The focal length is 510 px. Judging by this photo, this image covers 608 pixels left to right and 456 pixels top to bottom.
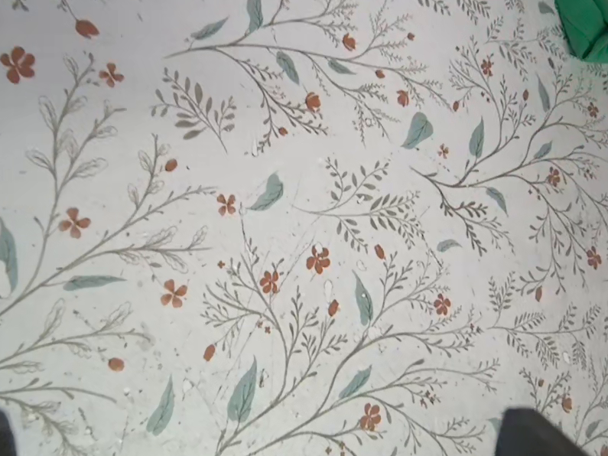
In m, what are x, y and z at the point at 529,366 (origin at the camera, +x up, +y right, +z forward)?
(-0.093, 0.167, 0.418)

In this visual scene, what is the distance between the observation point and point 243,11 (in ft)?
0.998

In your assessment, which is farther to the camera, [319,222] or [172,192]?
[319,222]

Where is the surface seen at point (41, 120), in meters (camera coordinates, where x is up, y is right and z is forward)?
(0.051, -0.133, 0.245)

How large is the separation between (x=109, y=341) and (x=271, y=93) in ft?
0.525

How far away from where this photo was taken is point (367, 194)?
34.7 cm

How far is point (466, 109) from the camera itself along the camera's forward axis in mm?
401

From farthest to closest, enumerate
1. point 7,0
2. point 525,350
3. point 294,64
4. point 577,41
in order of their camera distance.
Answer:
point 577,41
point 525,350
point 294,64
point 7,0

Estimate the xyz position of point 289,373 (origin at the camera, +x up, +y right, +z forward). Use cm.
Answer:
(-7.6, -1.1, 31.3)

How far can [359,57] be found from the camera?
1.148ft

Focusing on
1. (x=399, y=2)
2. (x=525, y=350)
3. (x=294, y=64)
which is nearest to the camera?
(x=294, y=64)

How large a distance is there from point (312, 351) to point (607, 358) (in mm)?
290

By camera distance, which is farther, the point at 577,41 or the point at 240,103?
the point at 577,41

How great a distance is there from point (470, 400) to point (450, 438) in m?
0.029

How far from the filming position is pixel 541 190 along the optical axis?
0.440 metres

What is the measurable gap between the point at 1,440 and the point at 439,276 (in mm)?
321

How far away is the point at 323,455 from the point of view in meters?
0.322

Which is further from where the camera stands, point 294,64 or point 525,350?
point 525,350

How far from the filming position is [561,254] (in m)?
0.448

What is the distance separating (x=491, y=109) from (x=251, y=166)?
22.0 centimetres

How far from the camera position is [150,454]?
0.271m

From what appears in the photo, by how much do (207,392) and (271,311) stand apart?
53 millimetres

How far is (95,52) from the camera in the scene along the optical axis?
259mm
